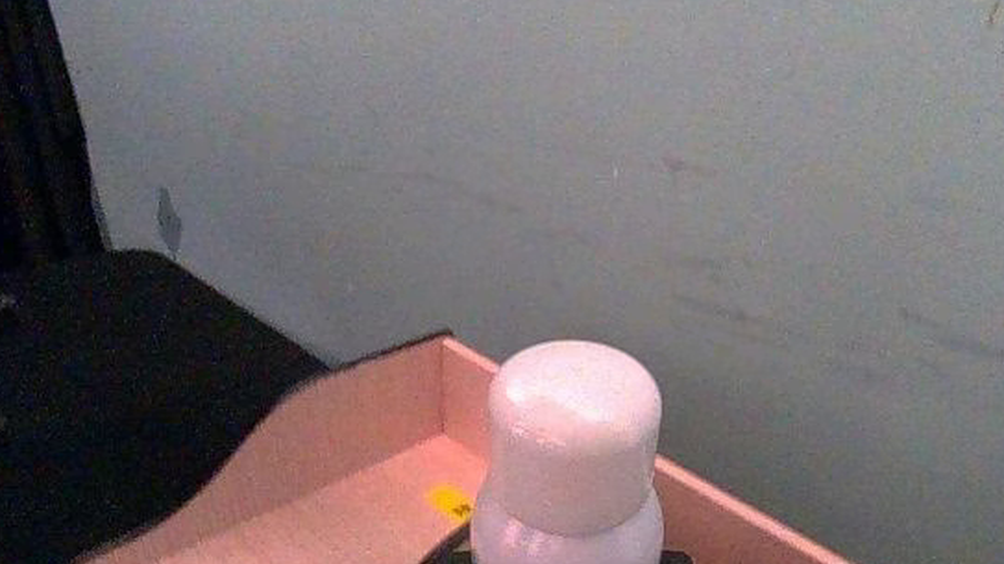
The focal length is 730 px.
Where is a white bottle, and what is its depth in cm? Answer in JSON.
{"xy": [566, 524], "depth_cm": 13.3}
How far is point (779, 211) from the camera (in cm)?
29.2
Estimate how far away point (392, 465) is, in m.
0.35
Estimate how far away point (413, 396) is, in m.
0.35
